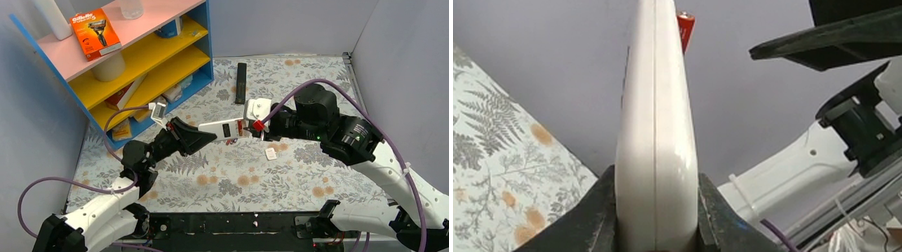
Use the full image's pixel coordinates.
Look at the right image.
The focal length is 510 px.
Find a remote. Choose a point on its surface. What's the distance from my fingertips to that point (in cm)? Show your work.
Where the fingertips would meet: pixel (659, 180), depth: about 14.9 cm
Remote: pixel (655, 127), depth: about 10.6 cm
Ahead = object depth - fingertip depth = 10.6 - 14.9 = -4.3 cm
Right of the fingertips: about 0.0 cm
Down from the fingertips: about -1.6 cm
Straight-line distance = sqrt(ahead^2 + right^2 + down^2) = sqrt((-4.3)^2 + 0.0^2 + (-1.6)^2) = 4.6 cm
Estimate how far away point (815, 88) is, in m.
0.778
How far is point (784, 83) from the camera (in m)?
0.787
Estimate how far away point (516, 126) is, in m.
0.714
